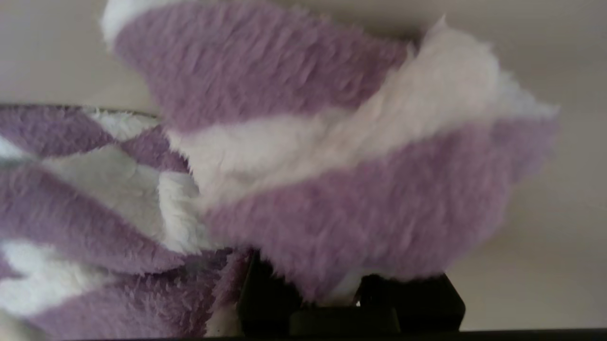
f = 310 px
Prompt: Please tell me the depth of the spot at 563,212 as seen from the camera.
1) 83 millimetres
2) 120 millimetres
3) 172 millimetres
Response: 2) 120 millimetres

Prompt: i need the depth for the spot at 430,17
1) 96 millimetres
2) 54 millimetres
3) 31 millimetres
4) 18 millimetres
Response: 1) 96 millimetres

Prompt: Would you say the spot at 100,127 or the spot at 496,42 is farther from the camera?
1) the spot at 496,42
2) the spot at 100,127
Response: 2) the spot at 100,127

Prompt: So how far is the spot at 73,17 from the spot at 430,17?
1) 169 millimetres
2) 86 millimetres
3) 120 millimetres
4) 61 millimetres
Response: 3) 120 millimetres

